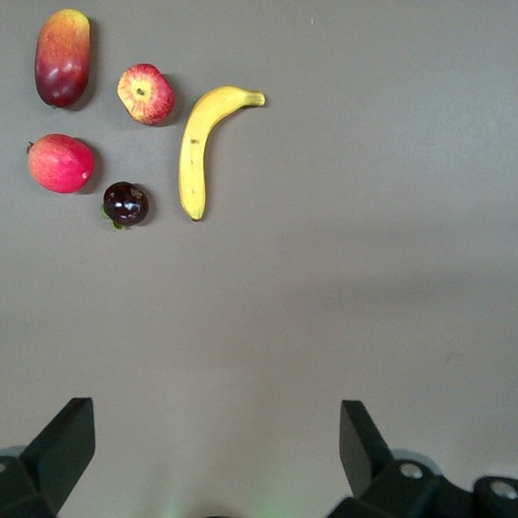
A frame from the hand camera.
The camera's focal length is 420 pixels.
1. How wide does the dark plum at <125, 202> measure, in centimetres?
5.8 centimetres
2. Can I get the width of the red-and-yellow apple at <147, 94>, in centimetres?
6.0 centimetres
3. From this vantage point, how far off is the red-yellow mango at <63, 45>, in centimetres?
51.6 centimetres
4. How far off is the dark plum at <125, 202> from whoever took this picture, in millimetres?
555 millimetres
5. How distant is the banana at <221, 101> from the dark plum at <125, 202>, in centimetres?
18.3 centimetres
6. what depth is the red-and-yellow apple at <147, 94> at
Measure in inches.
20.3 inches
